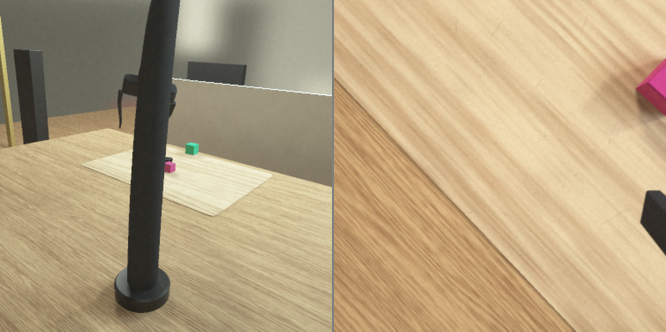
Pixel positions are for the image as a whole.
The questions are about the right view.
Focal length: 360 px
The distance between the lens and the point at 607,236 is 26.7 centimeters.
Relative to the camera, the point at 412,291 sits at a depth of 29.1 centimeters.
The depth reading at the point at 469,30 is 26.8 centimeters.
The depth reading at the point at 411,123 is 27.8 centimeters.
